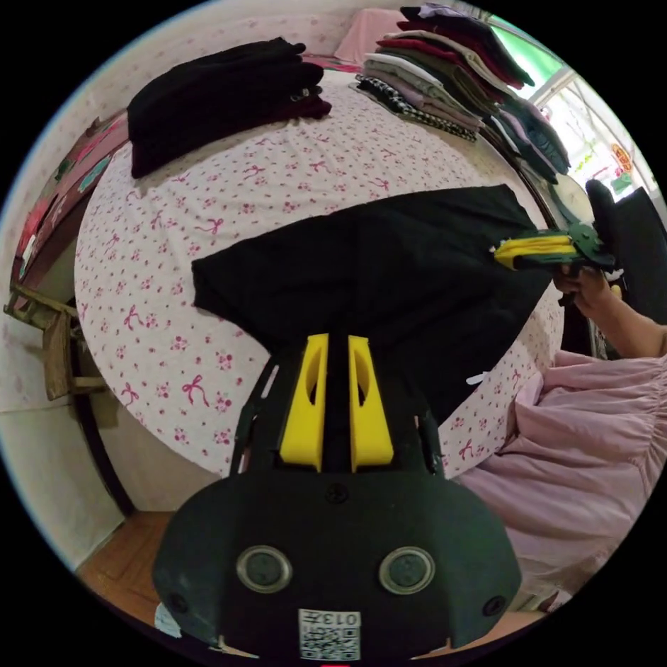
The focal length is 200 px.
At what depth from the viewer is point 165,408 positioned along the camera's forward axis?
0.538 feet

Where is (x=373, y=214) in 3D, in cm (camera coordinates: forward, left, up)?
(22.9, -5.1, 15.4)

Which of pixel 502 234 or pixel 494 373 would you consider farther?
pixel 502 234

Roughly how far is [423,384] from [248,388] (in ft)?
0.63

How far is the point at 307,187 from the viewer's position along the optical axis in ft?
0.77

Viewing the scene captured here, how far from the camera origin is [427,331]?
0.22 metres

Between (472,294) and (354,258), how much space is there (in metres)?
0.18

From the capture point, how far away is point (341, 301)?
21.3 cm

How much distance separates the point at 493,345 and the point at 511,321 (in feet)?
0.26

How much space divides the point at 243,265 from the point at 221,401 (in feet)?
0.47

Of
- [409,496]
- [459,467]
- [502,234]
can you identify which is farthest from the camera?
[502,234]

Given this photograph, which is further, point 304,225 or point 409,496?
point 304,225

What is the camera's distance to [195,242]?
0.20m

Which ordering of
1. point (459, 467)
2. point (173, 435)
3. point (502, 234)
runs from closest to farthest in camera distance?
point (173, 435) → point (459, 467) → point (502, 234)

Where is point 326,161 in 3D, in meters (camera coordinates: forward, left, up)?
(0.250, 0.013, 0.273)

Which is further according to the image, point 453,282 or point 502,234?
point 502,234

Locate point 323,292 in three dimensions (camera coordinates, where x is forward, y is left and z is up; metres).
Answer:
(0.211, 0.010, 0.044)

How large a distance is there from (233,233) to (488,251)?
0.41m

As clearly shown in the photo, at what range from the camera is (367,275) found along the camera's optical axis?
219 mm

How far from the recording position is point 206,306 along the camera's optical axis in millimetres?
186

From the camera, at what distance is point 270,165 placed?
0.762 ft

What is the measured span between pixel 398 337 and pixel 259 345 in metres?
0.15

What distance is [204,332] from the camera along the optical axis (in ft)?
0.61
